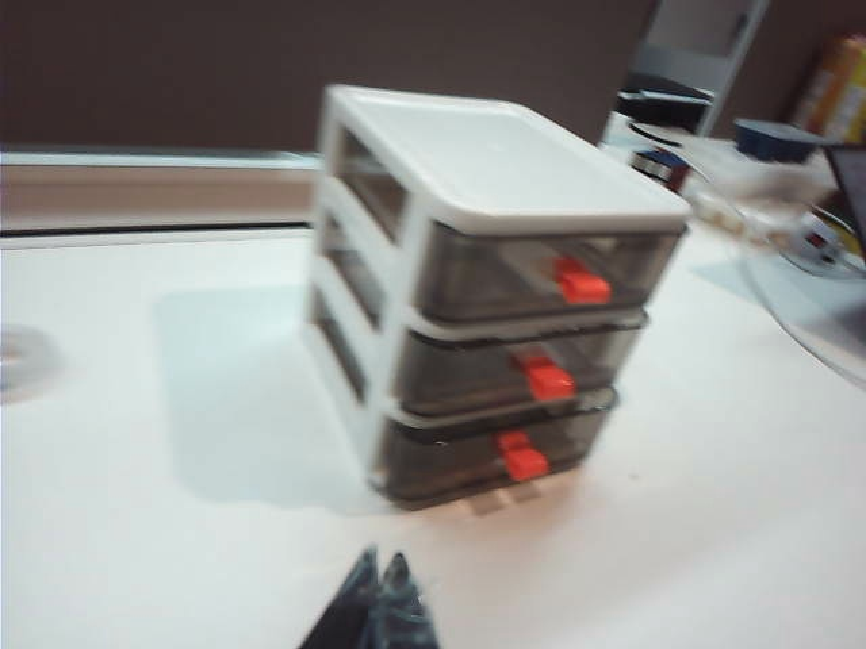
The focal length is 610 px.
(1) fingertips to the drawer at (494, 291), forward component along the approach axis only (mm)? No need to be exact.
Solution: 166 mm.
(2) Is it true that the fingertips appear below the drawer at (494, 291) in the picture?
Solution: Yes.
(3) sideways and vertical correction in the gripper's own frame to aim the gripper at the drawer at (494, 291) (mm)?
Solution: Right 28 mm, then down 32 mm.
